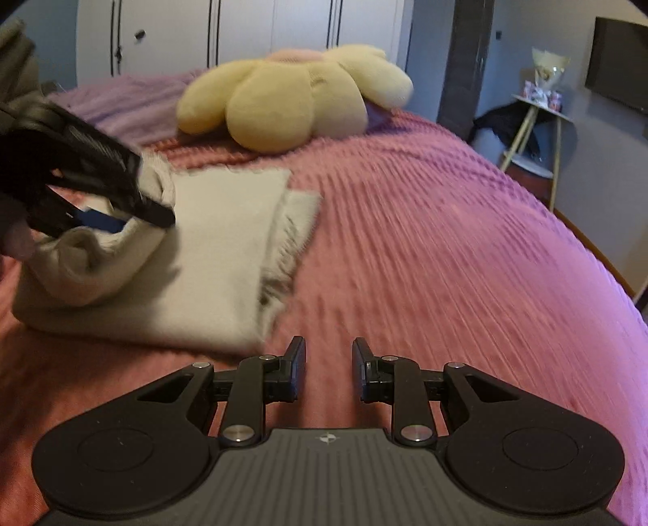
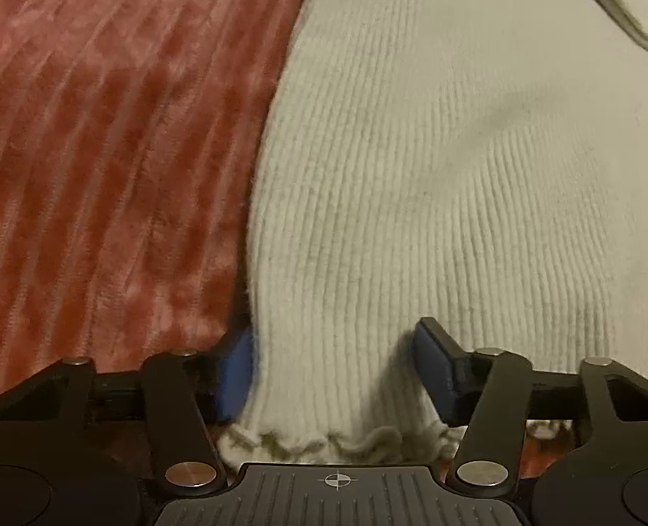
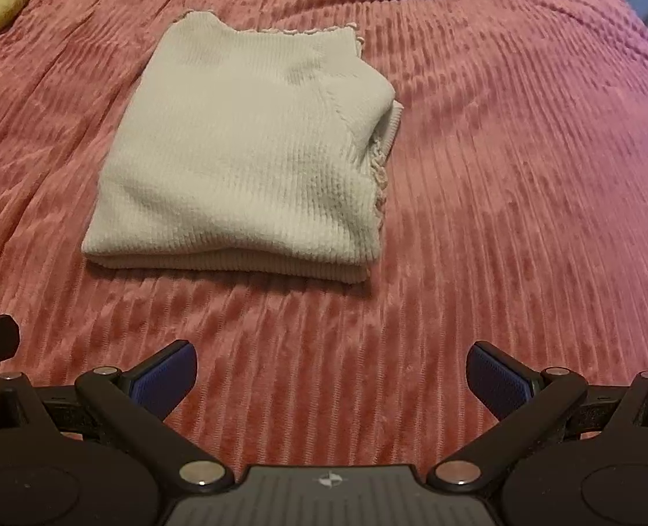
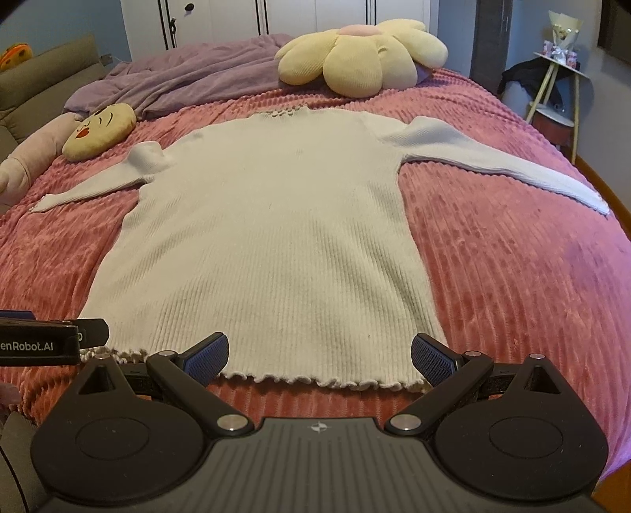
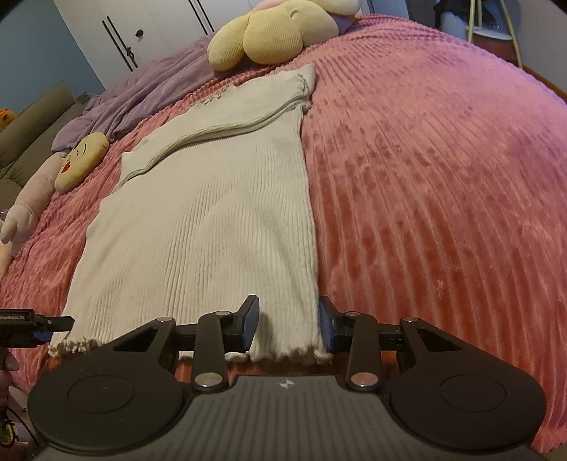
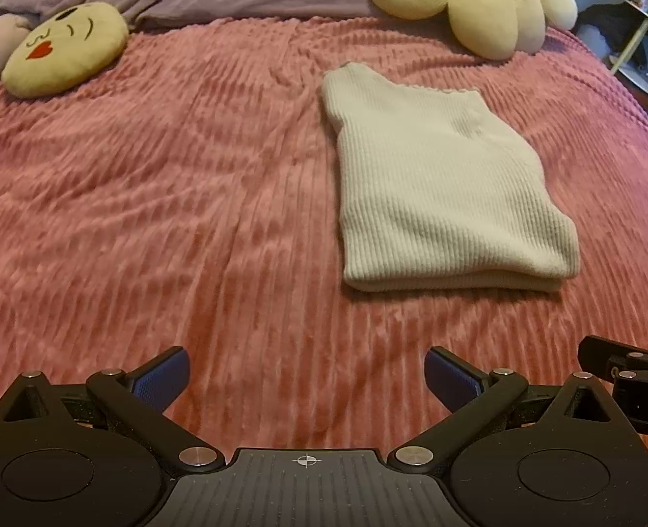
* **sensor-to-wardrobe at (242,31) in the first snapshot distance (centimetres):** 145.0
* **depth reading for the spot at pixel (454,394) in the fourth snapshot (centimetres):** 6.6
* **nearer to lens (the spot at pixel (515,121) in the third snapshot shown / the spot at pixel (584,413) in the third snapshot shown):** spot at pixel (584,413) in the third snapshot shown
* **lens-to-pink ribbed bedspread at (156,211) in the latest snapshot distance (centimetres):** 30.7
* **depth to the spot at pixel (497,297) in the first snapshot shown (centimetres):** 22.4
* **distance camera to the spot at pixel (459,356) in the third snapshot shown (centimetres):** 25.1
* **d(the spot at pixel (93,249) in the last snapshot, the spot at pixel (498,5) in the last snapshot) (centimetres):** 71.2
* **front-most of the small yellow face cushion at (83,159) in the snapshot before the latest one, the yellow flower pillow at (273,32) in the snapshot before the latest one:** yellow flower pillow
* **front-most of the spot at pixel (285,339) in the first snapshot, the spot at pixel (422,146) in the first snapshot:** spot at pixel (285,339) in the first snapshot
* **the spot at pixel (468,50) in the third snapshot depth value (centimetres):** 42.3
